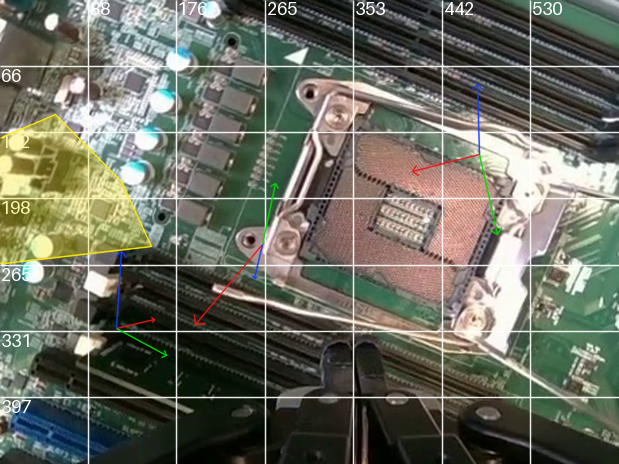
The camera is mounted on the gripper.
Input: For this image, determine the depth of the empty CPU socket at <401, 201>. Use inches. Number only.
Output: 7.3
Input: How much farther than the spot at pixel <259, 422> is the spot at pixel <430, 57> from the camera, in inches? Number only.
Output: 3.1
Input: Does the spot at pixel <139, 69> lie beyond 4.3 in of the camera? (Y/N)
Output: Y
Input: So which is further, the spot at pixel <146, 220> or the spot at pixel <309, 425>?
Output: spot at pixel <146, 220>
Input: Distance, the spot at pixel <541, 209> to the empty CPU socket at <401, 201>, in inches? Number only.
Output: 1.9
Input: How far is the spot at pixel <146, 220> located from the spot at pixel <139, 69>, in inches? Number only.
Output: 2.1
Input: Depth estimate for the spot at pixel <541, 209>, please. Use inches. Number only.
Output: 7.0
